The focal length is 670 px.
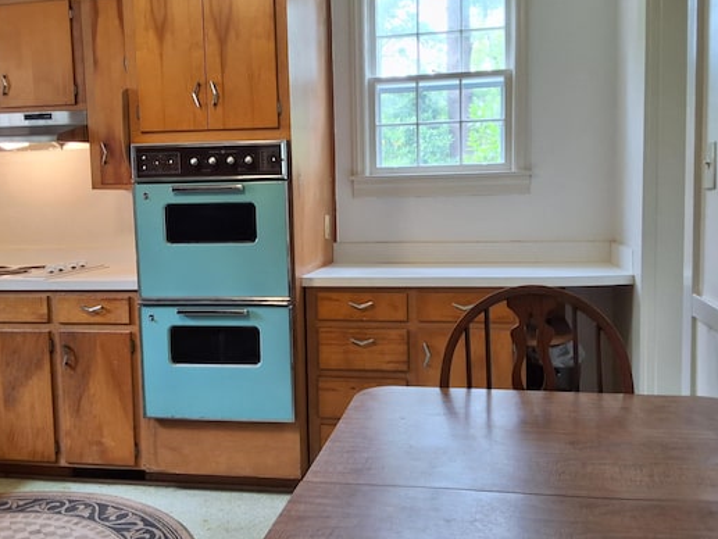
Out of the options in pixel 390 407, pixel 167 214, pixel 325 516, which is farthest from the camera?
pixel 167 214

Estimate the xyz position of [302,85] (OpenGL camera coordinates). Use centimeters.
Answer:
(-23, 76, -276)

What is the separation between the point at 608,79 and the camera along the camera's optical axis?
3045 millimetres

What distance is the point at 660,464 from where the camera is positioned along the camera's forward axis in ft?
3.54

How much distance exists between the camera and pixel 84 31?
2.95 m

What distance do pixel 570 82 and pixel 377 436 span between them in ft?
7.81

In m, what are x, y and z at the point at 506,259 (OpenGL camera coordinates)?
(0.69, 0.05, -3.17)

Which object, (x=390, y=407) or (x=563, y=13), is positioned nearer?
(x=390, y=407)

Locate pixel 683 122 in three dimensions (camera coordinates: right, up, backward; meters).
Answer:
(1.14, 0.51, -2.39)

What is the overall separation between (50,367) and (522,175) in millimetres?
2262

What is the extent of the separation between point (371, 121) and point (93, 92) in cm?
128

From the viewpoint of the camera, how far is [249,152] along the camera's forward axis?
8.41ft

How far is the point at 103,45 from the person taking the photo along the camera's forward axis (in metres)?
2.93

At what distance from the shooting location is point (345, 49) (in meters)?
3.24

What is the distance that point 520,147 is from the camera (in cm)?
314

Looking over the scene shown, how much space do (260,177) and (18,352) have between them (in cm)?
132

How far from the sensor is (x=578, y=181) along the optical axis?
3118 mm

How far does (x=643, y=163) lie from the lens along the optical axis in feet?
8.05

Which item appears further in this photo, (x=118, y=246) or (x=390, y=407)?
(x=118, y=246)

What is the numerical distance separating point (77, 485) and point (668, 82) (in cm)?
283

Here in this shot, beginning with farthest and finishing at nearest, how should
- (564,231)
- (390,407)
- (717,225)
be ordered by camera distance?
1. (564,231)
2. (717,225)
3. (390,407)

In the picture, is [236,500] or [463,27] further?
[463,27]

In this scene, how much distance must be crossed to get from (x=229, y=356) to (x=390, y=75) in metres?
1.57
